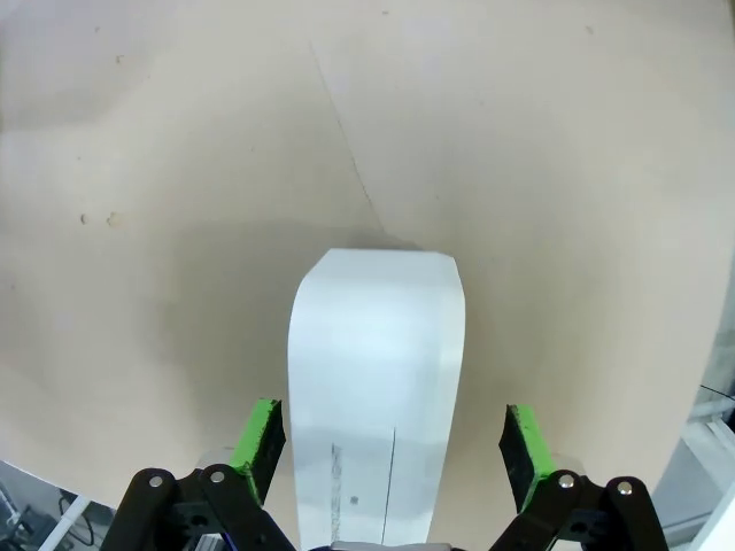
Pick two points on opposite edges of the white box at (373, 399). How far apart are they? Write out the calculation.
True span ≈ 4.8 cm
Opposite edges: (288, 399), (455, 399)
Span in pixels = 455 - 288 = 167 px
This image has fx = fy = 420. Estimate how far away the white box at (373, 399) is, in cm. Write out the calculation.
Distance = focal length · true span / span in pixels = 420 · 4.8 / 167 = 12.1 cm
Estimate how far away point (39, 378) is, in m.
0.216
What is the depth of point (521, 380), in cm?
18.6
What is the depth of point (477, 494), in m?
0.212
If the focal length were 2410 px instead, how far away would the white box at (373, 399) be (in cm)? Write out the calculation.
Distance = focal length · true span / span in pixels = 2410 · 4.8 / 167 = 69.3 cm
